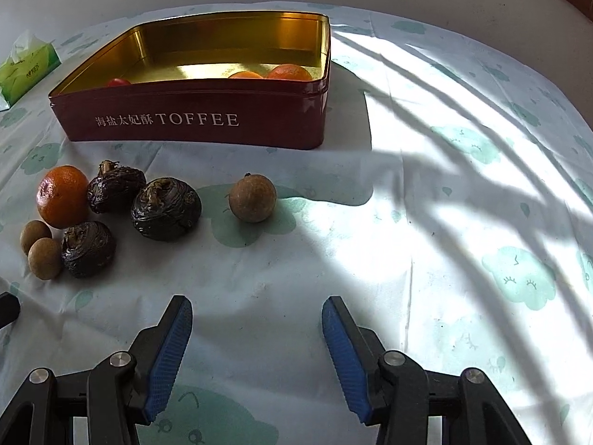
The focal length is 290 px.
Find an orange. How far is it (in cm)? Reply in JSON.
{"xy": [62, 190], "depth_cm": 14.6}
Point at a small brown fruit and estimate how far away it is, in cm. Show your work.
Position in the image: (252, 199)
Endpoints: (236, 216), (271, 181)
Span in pixels = sqrt((271 - 236)^2 + (216 - 181)^2) = 49 px
Real span: about 2.5 cm
Distance from the camera = focal length * real span / span in pixels = 290 * 2.5 / 49 = 14.8 cm
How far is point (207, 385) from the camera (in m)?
0.11
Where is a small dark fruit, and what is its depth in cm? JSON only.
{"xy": [165, 212], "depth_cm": 14.1}
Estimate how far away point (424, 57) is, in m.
0.29
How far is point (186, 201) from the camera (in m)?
0.15
